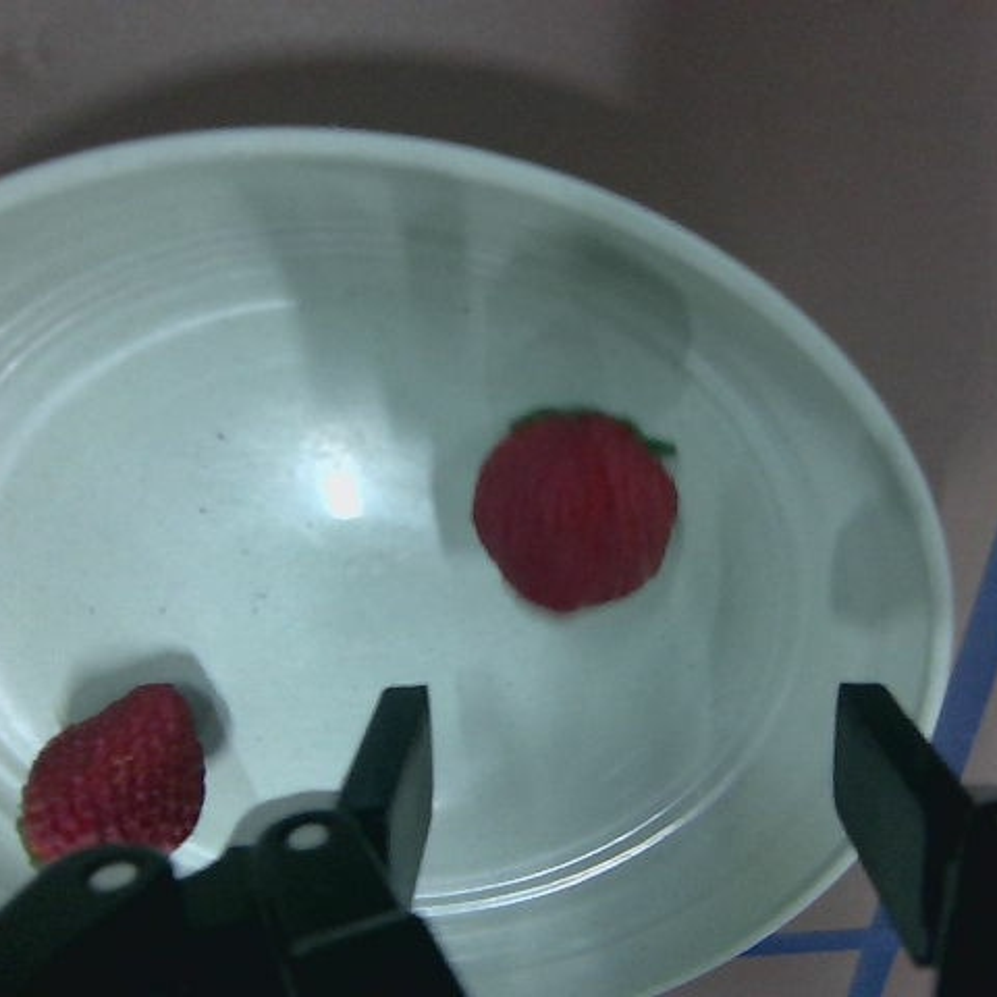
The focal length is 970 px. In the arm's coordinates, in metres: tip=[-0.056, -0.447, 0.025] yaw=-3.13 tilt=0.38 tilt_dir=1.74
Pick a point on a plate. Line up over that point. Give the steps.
Plate: at (208, 372)
Going straight down, the gripper lands at: (621, 636)
Error right in the picture ≈ -0.062 m
Error up in the picture ≈ 0.058 m
Picture right, in the arm's axes = (cos(yaw), sin(yaw)) = (cos(-3.13), sin(-3.13)) = (-1.000, -0.012)
Picture up, in the arm's axes = (-sin(yaw), cos(yaw)) = (0.012, -1.000)
Move = error right * picture right + error up * picture up = -0.062 * (-1.000, -0.012) + 0.058 * (0.012, -1.000) = (0.063, -0.057) m
New position = tip + move = (-0.056, -0.447) + (0.063, -0.057) = (0.007, -0.504) m
Distance to move = sqrt(0.063^2 + (-0.057)^2) = 0.085 m
Lined up already (within 0.02 m)? 0.085 >= 0.02, so no
